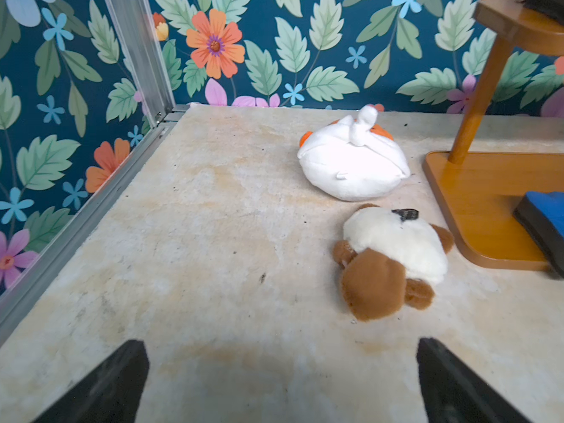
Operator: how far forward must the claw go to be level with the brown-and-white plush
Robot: 3.9 in
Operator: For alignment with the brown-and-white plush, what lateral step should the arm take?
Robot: right: 2.9 in
